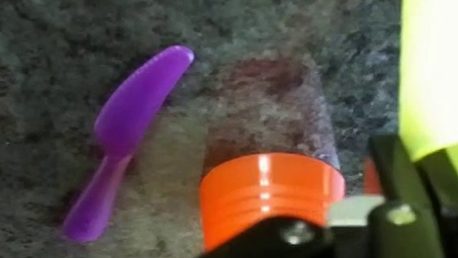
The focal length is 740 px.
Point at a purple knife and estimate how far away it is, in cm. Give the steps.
Location: (128, 121)
Endpoints: (94, 125), (137, 148)
Size in the image = √((137 - 94)² + (148 - 125)²) = 49 px
Real size ≈ 2.3 cm
Depth = focal length · real size / size in the image = 740 · 2.3 / 49 = 34.7 cm
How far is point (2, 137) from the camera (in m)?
0.342
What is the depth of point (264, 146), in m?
0.354
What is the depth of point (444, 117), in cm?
15.0
